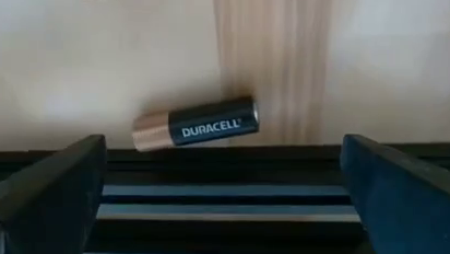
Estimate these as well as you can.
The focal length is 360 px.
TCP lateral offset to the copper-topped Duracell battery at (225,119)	Right by 0.2cm.
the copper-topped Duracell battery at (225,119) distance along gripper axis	2.3cm.
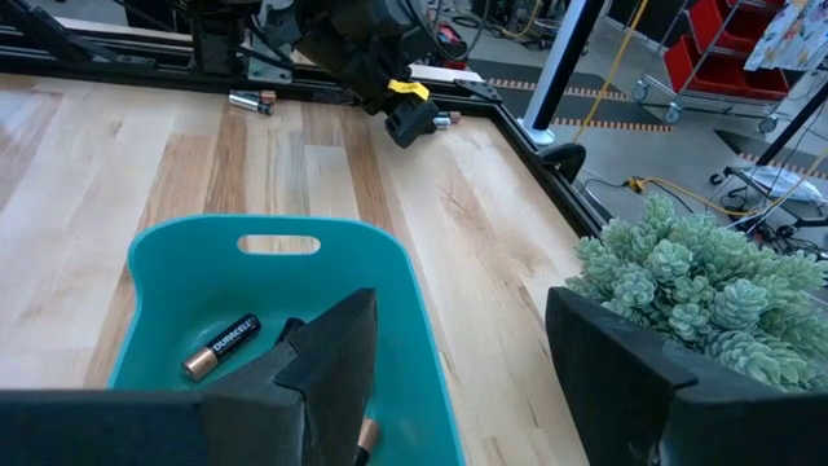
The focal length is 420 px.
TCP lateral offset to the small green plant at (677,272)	Right by 12.2cm.
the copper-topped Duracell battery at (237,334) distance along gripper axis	11.9cm.
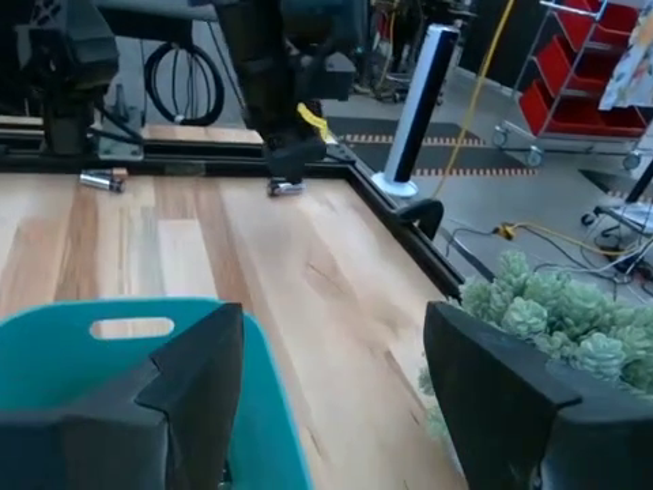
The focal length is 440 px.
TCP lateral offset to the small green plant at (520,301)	Right by 10.7cm.
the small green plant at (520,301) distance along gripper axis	10.5cm.
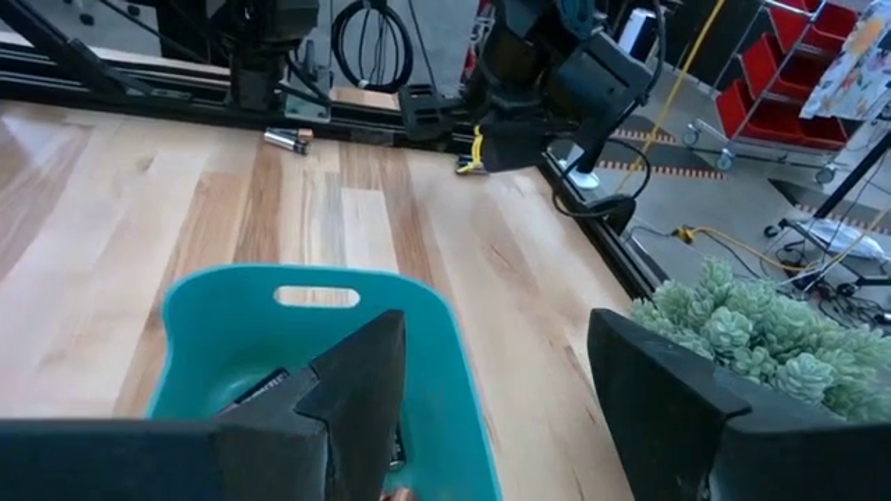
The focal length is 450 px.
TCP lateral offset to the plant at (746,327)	Right by 13.2cm.
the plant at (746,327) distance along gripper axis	9.5cm.
